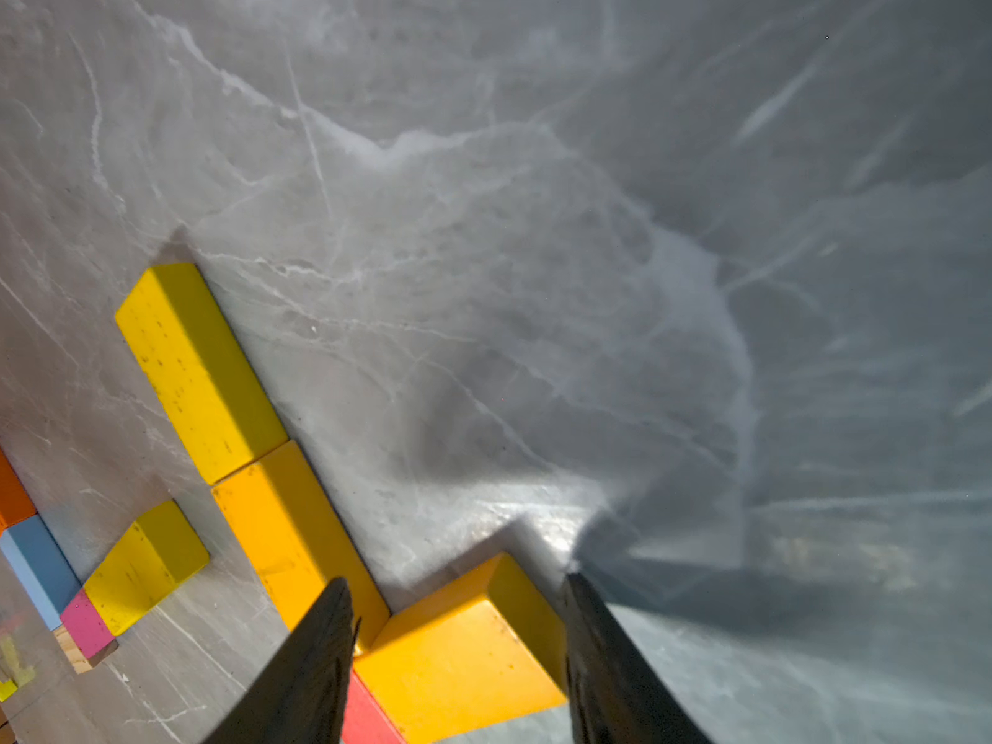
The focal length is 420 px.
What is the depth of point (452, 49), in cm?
8.1
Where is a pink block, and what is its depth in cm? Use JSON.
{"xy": [85, 626], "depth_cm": 22.1}
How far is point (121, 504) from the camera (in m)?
0.197
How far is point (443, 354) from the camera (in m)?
0.100
